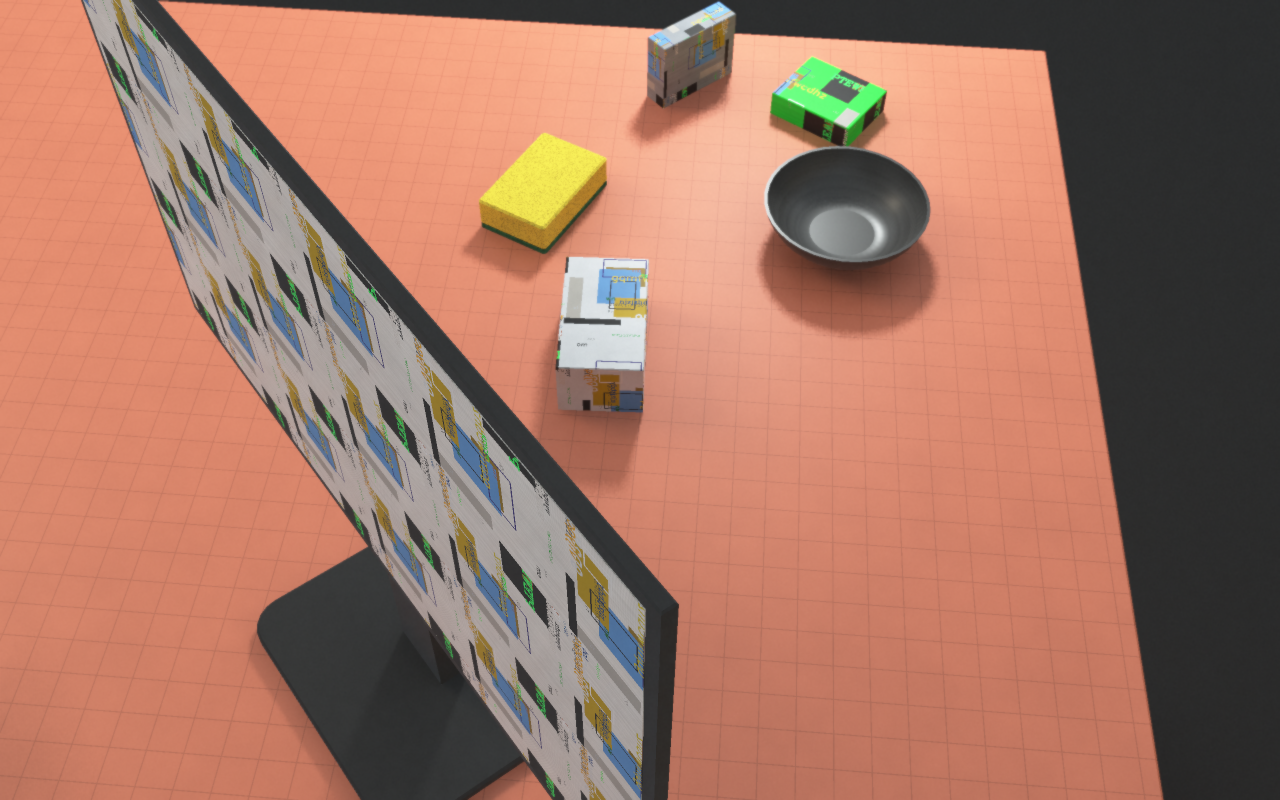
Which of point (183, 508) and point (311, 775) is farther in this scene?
point (183, 508)

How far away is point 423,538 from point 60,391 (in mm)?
579

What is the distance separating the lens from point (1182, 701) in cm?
192.2

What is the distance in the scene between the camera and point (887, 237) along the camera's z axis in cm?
130.6

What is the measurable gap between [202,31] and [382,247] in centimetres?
40.2

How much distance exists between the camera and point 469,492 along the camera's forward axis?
0.629m

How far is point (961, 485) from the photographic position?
1137 millimetres

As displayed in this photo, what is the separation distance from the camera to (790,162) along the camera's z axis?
1.316 metres

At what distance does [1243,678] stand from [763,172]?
44.00 inches

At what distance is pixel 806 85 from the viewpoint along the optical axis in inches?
55.47

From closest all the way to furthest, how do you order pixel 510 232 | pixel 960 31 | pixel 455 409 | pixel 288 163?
pixel 455 409 → pixel 288 163 → pixel 510 232 → pixel 960 31

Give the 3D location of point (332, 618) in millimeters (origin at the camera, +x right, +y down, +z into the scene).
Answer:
(-233, 166, 1045)

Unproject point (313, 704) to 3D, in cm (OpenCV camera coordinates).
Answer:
(-23.8, 22.2, 100.1)

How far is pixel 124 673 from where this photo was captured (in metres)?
1.026

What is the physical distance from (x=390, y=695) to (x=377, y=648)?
41 millimetres

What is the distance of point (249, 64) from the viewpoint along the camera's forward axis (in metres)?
1.467

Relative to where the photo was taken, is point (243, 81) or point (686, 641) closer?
point (686, 641)
